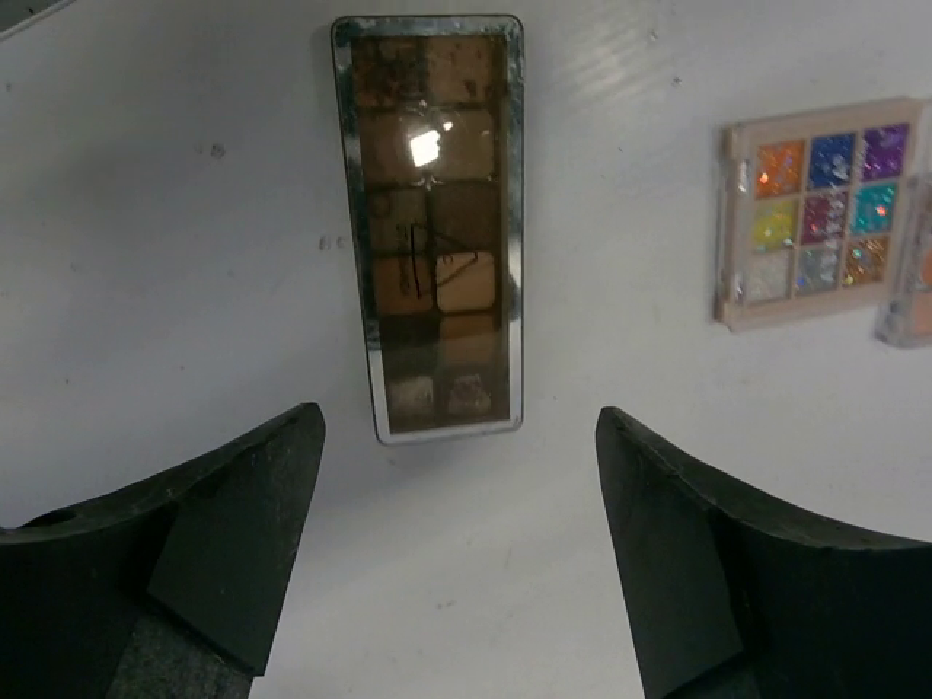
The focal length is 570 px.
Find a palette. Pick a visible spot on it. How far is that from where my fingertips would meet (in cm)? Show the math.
Where the fingertips would meet: at (456, 419), depth: about 14.9 cm
Palette: at (428, 86), depth: about 15.9 cm
Forward = object depth - fingertip depth = 15.9 - 14.9 = 1.0 cm
Right of the fingertips: about -0.8 cm
Down from the fingertips: about -9.1 cm
Straight-line distance = sqrt(forward^2 + right^2 + down^2) = sqrt(1.0^2 + (-0.8)^2 + (-9.1)^2) = 9.2 cm
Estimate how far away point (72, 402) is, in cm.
18.1
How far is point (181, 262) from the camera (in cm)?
17.1
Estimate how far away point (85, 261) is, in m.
0.166
